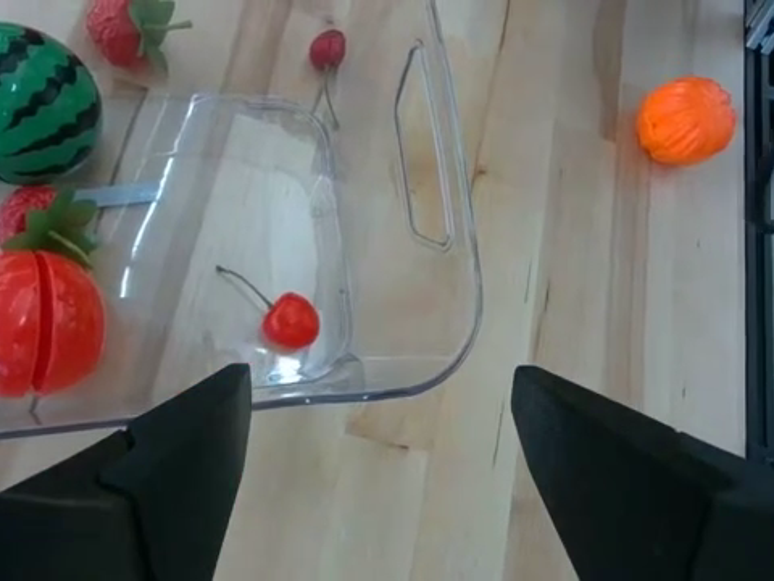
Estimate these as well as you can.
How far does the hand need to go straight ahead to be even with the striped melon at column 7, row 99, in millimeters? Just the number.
98
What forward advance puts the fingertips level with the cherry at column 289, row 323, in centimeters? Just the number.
11.7
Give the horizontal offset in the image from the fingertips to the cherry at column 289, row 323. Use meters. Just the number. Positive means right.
-0.031
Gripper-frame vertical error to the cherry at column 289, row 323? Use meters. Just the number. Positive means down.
0.036
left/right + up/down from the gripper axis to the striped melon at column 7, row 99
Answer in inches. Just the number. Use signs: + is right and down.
-5.0, -2.3
